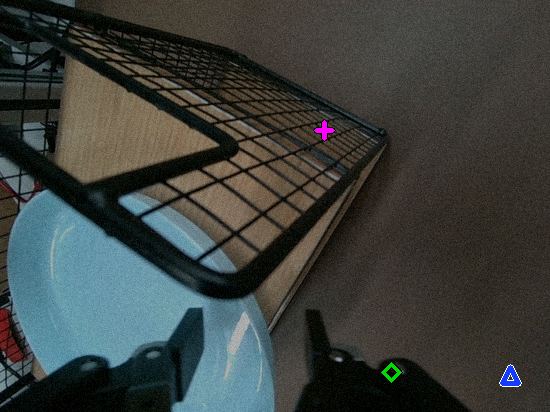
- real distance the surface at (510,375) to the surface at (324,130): 27.8 cm.
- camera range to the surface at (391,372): 10.5 cm.
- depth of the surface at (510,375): 28.8 cm.
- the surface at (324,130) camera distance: 18.9 cm.
